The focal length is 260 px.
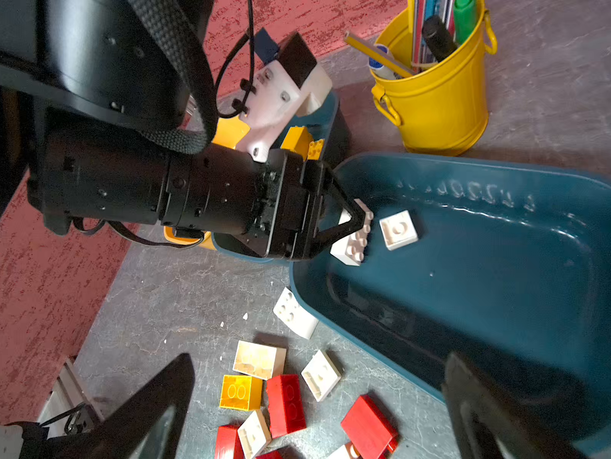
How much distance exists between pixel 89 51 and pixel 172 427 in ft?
0.419

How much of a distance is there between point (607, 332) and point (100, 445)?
262 mm

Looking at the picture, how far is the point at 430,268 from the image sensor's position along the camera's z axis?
0.828 ft

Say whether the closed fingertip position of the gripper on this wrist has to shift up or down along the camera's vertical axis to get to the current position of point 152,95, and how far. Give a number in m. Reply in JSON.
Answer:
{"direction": "up", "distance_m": 0.102}

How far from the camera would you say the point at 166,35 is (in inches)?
3.84

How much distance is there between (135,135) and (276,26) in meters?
0.507

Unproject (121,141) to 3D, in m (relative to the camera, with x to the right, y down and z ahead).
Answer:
(-0.093, -0.042, 0.134)

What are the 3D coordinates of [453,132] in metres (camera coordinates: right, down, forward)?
(0.151, -0.092, 0.253)

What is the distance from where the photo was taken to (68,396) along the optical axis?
589 millimetres

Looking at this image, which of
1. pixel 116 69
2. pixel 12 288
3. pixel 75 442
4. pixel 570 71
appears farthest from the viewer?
pixel 12 288

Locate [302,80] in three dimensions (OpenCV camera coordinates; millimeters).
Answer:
(-2, -103, 188)

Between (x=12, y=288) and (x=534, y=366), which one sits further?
(x=12, y=288)

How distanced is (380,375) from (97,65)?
0.284 metres

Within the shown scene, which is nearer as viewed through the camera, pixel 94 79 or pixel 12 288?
pixel 94 79

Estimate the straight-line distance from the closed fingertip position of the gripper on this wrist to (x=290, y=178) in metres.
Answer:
0.105

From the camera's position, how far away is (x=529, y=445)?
0.187 feet

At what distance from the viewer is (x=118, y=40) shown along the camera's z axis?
96 mm

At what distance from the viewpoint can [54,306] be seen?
648 mm

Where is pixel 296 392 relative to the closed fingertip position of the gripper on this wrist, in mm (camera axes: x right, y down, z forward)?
(-12, 118, 191)

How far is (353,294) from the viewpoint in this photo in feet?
0.948

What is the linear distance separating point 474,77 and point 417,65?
0.165 feet

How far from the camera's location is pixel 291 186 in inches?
6.54

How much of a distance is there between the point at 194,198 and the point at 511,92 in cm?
33.4

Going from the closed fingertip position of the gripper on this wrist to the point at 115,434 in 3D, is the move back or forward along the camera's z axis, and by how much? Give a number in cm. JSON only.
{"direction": "back", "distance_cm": 2.8}

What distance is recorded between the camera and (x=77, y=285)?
2.218ft

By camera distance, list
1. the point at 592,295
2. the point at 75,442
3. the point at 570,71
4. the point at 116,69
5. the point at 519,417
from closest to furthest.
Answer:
the point at 519,417 → the point at 116,69 → the point at 592,295 → the point at 570,71 → the point at 75,442

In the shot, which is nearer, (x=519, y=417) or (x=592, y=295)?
(x=519, y=417)
